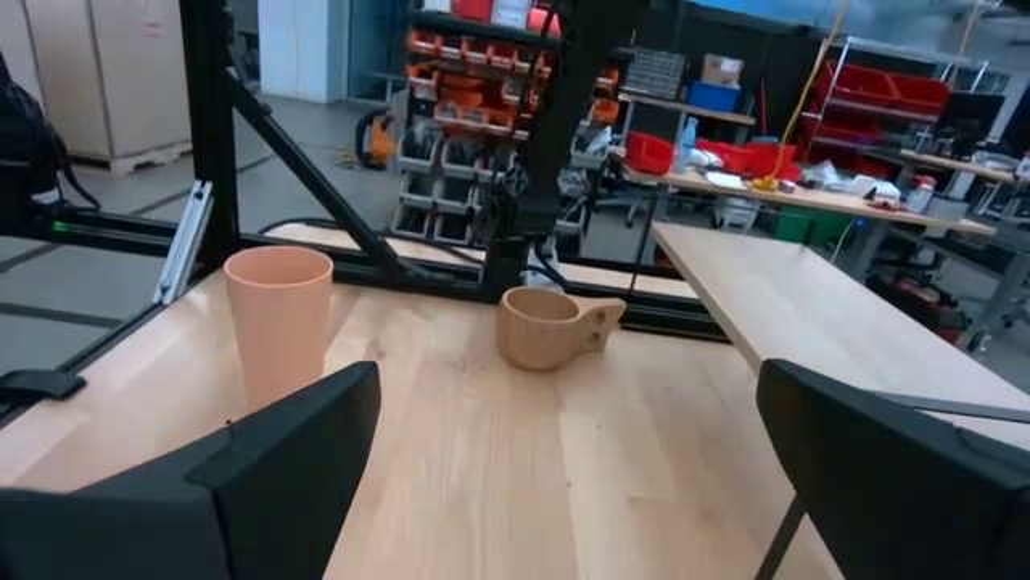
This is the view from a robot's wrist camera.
* **the tan mug at pixel column 556, row 327 est. width:** 83 mm
* **the tan mug at pixel column 556, row 327 observed depth:** 528 mm
